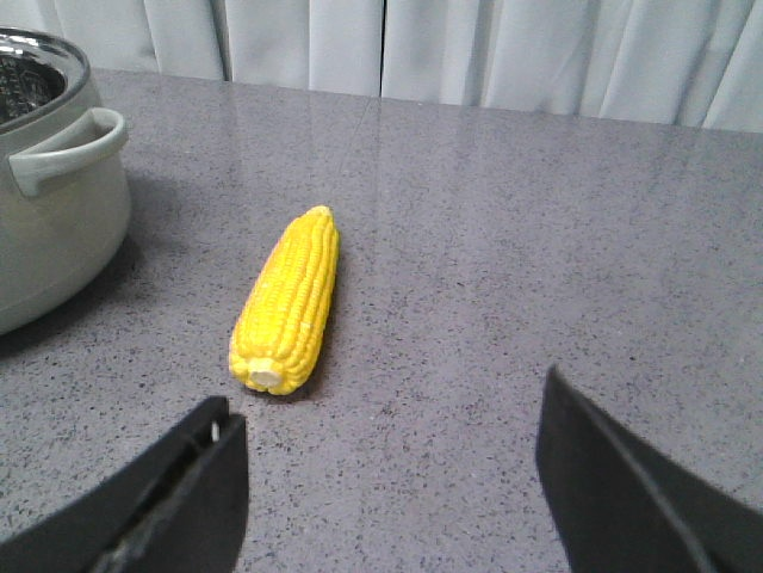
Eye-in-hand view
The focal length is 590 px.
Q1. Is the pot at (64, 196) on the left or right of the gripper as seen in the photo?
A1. left

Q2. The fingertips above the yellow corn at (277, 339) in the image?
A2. no

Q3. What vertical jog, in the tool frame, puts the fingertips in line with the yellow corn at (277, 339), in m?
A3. 0.077 metres down

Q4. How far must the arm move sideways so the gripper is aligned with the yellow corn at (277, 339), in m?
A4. 0.060 metres to the left

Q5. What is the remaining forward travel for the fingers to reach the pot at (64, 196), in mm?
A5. 241 millimetres

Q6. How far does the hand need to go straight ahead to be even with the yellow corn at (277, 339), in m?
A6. 0.191 metres

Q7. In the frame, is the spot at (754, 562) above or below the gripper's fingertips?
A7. below

